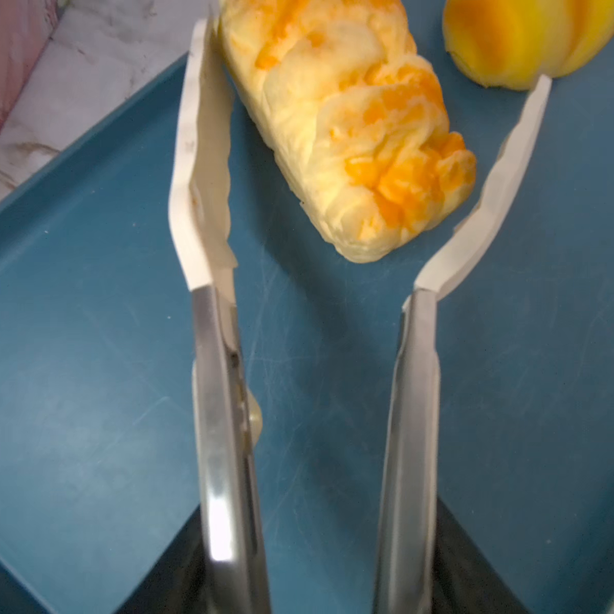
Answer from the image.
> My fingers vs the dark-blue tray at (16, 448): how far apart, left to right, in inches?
Around 4.2in to the left.
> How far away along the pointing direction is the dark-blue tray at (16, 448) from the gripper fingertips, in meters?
Approx. 0.027m.
